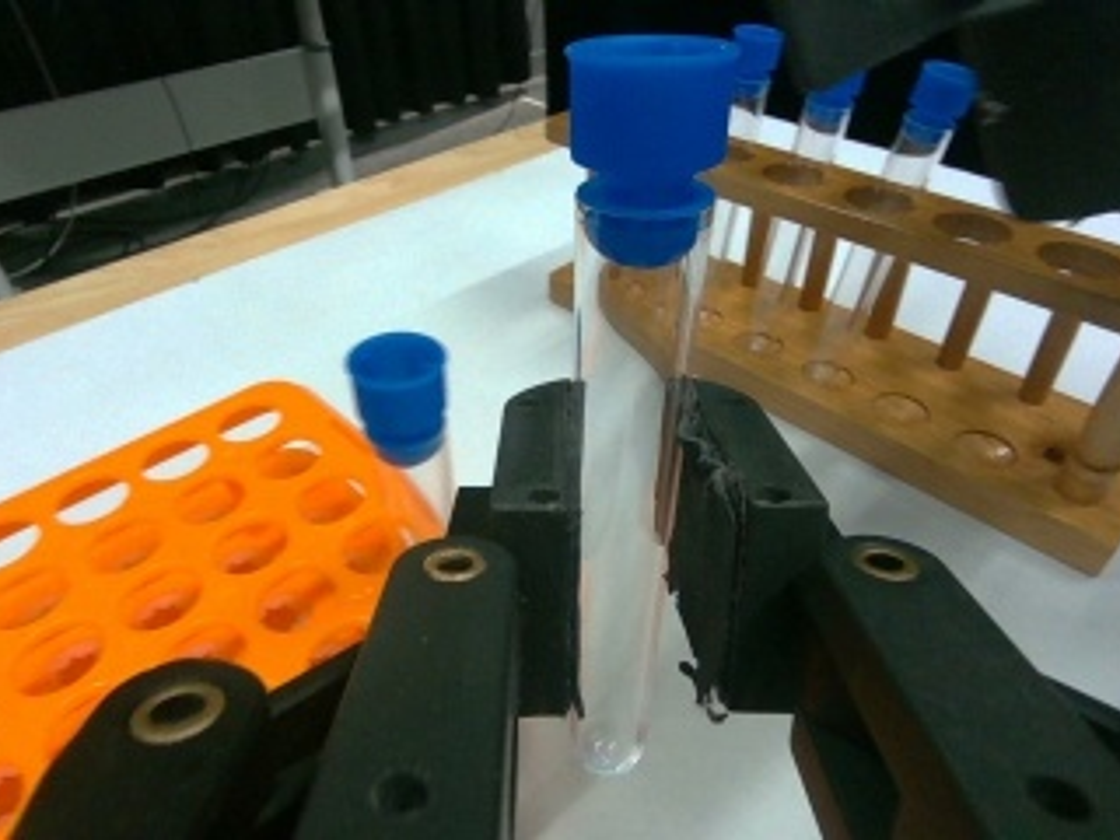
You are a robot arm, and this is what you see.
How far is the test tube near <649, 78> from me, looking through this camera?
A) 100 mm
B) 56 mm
B
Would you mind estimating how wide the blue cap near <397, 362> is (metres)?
0.013 m
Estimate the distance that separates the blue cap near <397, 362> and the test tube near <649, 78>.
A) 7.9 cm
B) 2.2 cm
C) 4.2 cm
A
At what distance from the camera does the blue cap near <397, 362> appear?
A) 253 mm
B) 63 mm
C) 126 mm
C
